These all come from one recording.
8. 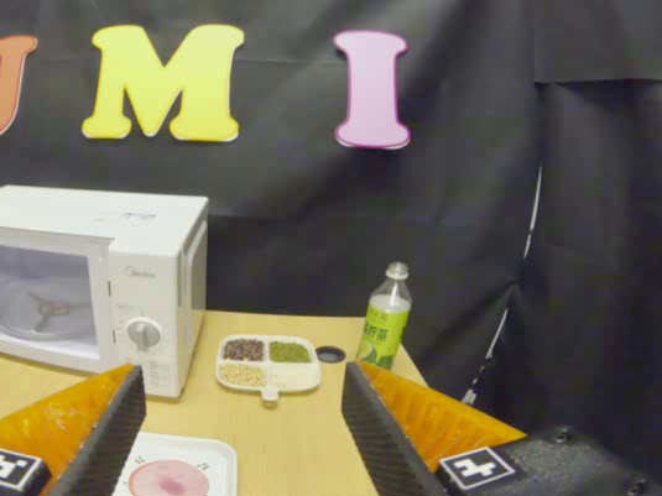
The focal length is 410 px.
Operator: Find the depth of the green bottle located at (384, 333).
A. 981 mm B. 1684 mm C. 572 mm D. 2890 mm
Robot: C
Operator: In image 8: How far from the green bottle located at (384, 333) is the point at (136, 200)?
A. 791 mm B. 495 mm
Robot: B
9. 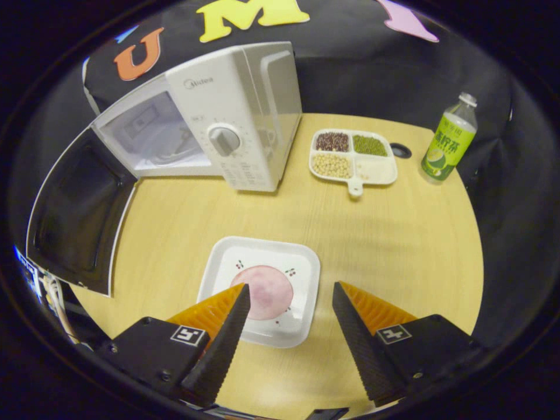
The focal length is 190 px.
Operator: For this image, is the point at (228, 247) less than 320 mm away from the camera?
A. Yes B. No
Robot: A
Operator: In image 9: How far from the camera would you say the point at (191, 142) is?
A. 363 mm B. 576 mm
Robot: A
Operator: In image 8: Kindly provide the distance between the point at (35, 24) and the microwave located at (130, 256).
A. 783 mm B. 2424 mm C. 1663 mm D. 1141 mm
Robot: A
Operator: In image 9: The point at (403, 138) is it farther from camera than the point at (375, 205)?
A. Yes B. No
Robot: A
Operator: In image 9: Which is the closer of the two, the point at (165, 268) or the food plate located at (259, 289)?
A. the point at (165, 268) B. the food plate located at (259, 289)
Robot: B
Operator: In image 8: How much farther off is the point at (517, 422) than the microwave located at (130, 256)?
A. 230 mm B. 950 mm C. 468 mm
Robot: C
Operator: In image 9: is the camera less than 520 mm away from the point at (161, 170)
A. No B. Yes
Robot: B
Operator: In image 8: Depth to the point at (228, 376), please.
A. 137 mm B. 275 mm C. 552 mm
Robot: C
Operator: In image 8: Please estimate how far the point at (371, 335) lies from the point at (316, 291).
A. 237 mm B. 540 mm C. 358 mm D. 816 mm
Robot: C
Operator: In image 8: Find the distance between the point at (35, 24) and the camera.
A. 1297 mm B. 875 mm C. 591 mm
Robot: C
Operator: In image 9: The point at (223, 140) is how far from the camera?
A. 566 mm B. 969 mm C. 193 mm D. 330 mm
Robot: C
